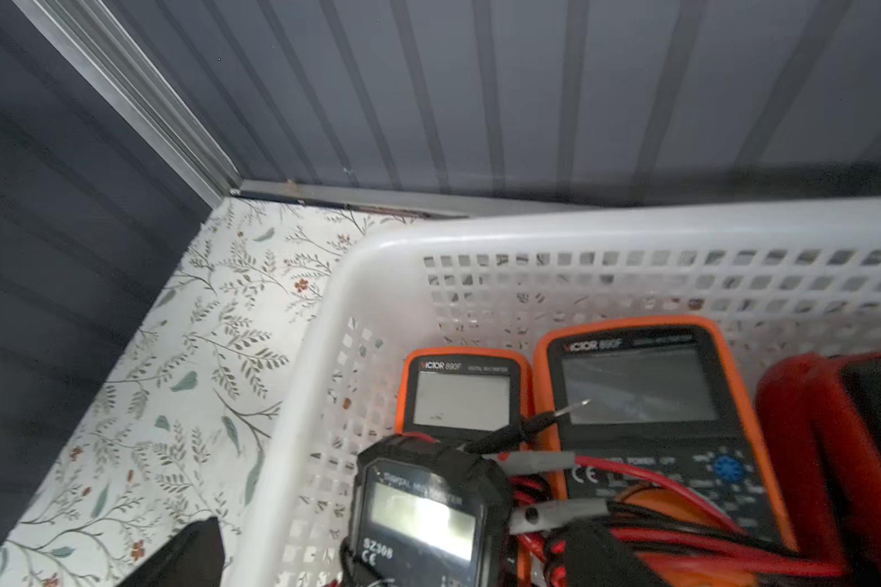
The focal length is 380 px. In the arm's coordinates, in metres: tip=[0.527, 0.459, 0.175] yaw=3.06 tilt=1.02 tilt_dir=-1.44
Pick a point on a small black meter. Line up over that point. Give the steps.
Small black meter: at (433, 503)
Spot straight below the gripper: (448, 550)
Error right in the image ≈ -0.003 m
Error up in the image ≈ 0.016 m
Image right, in the arm's axes = (cos(yaw), sin(yaw)) = (cos(3.06), sin(3.06)) = (-0.997, 0.082)
Image up, in the arm's axes = (-sin(yaw), cos(yaw)) = (-0.082, -0.997)
Move = error right × image right + error up × image up = -0.003 × (-0.997, 0.082) + 0.016 × (-0.082, -0.997) = (0.002, -0.016) m
New position = tip + move = (0.527, 0.459) + (0.002, -0.016) = (0.529, 0.443) m
Length of the move = √(0.002² + (-0.016)²) = 0.016 m
Lined up before the move (within 0.02 m)? 0.016 < 0.02, so yes
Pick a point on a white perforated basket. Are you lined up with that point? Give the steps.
White perforated basket: at (827, 277)
Spot straight below the gripper: (448, 550)
Error right in the image ≈ 0.177 m
Error up in the image ≈ 0.105 m
Image right, in the arm's axes = (cos(yaw), sin(yaw)) = (cos(3.06), sin(3.06)) = (-0.997, 0.082)
Image up, in the arm's axes = (-sin(yaw), cos(yaw)) = (-0.082, -0.997)
Move = error right × image right + error up × image up = 0.177 × (-0.997, 0.082) + 0.105 × (-0.082, -0.997) = (-0.185, -0.090) m
New position = tip + move = (0.527, 0.459) + (-0.185, -0.090) = (0.342, 0.369) m
Length of the move = √((-0.185)² + (-0.090)²) = 0.206 m
Lined up (within 0.02 m)? 0.206 ≥ 0.02, so no
